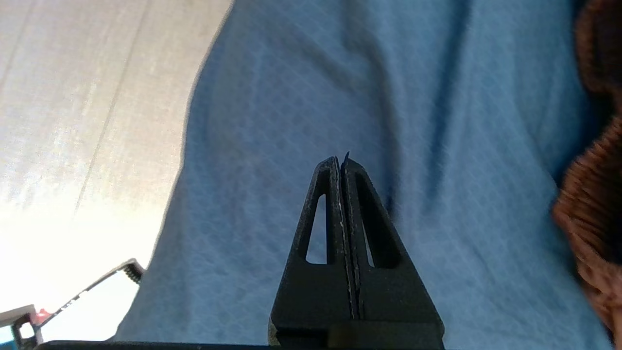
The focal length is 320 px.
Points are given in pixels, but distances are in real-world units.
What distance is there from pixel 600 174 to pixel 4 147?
1.001 metres

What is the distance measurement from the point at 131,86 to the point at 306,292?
80.7 cm

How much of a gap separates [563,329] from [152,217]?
0.759 meters

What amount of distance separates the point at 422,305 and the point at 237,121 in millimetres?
116

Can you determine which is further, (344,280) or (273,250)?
(273,250)

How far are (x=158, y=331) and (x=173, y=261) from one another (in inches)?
1.35

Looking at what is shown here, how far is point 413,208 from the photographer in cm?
14.8

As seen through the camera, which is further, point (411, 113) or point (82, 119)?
point (82, 119)

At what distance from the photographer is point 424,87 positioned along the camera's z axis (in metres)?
0.149

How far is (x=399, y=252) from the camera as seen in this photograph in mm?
84

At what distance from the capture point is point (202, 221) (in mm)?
151

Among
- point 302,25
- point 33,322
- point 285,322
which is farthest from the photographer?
point 33,322

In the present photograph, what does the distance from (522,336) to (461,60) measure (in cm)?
15.0

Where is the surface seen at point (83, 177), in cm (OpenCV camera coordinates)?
(-52.3, -0.4, 71.7)

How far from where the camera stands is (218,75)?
0.157m

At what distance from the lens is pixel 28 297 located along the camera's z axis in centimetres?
69.6

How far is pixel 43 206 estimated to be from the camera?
0.705m

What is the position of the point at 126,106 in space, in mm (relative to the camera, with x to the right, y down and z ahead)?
(-429, -168, 726)

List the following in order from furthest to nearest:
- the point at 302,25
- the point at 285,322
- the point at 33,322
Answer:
the point at 33,322
the point at 302,25
the point at 285,322

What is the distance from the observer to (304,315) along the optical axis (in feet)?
0.229

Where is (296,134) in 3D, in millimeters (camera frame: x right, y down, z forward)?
(-7, -21, 149)

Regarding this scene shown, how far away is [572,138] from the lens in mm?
172
